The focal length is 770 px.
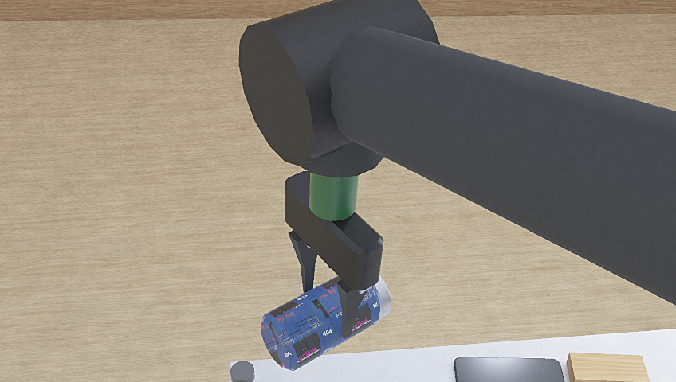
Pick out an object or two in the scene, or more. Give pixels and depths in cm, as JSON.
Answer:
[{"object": "jar", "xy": [317, 322], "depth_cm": 74.2}]

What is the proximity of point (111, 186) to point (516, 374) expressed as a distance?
173.9cm

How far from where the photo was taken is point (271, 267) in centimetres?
221.7

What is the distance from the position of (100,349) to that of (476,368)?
47.91 inches

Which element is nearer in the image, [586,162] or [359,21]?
[586,162]

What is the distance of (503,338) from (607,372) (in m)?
0.959

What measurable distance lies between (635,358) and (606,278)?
114.5 centimetres

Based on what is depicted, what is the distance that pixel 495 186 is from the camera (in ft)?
1.321

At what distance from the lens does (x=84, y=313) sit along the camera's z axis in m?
2.082

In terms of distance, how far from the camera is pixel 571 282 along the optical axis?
7.130ft

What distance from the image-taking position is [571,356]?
1.092 metres

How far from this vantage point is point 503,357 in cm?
111.1

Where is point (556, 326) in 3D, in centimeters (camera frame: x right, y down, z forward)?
(58.1, 36.2, 204.9)

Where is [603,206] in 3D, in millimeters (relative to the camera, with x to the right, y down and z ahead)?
(119, 7, 343)

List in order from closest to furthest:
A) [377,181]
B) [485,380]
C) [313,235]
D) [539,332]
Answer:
[313,235], [485,380], [539,332], [377,181]

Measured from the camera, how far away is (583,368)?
1076 mm

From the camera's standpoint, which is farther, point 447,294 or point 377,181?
point 377,181

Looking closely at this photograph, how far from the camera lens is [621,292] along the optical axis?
214.3cm
